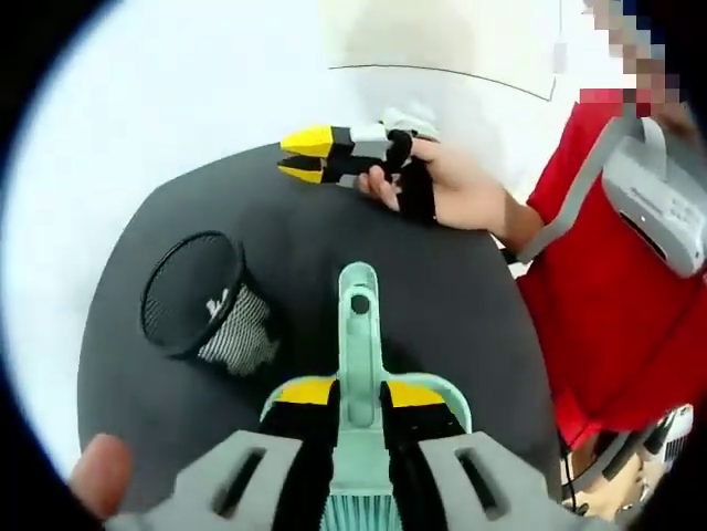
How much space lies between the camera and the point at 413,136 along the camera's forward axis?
0.226 meters

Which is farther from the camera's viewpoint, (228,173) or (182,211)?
(228,173)

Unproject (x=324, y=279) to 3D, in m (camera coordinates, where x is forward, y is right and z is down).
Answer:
(0.227, -0.035, 0.009)

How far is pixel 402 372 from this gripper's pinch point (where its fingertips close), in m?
0.067

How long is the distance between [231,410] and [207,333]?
0.108 m

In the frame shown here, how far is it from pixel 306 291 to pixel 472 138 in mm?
573

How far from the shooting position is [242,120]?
1.295 feet

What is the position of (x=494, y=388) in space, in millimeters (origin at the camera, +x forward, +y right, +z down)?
(153, 112, 99)

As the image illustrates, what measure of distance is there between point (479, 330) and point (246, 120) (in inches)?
22.48

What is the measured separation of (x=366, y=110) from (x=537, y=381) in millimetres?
556

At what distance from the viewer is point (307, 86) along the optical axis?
370mm

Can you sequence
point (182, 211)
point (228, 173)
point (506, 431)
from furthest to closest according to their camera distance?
1. point (228, 173)
2. point (182, 211)
3. point (506, 431)

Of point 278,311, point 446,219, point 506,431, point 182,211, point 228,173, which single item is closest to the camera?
point 506,431

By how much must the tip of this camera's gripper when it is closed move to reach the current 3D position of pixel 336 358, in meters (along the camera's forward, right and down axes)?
(0.056, -0.017, 0.022)

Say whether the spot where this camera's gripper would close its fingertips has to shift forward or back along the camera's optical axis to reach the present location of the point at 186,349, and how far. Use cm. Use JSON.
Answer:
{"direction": "back", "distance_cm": 3.7}

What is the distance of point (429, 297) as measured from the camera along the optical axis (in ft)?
0.688

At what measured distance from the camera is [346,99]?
406 millimetres

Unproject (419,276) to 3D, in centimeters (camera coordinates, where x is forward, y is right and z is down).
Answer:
(22.3, 5.8, 0.6)

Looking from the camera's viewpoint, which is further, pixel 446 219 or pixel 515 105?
pixel 515 105

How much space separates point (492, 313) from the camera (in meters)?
0.194

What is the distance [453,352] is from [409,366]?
0.131 ft

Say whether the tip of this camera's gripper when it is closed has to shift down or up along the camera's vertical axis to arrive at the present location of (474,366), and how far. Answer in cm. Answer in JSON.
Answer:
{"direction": "down", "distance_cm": 3.0}

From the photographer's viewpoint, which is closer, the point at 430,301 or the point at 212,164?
the point at 430,301

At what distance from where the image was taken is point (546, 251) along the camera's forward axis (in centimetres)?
23.2

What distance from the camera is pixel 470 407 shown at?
0.147 metres

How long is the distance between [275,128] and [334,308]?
0.452 metres

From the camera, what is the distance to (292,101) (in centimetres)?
39.0
